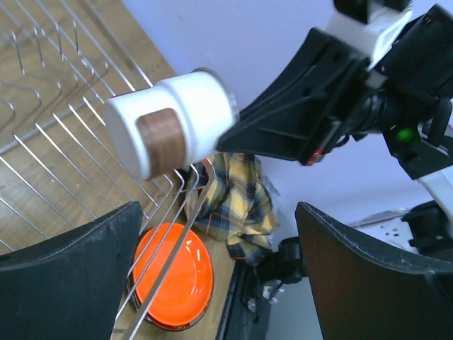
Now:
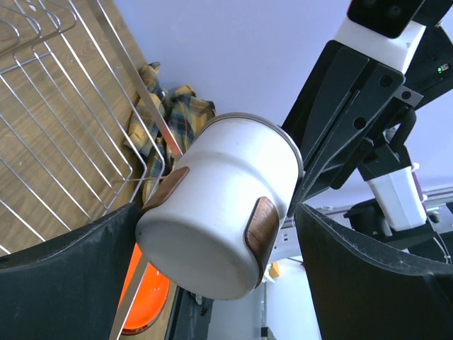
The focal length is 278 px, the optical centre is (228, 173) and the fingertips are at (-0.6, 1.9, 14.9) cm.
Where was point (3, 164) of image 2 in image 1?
[62, 188]
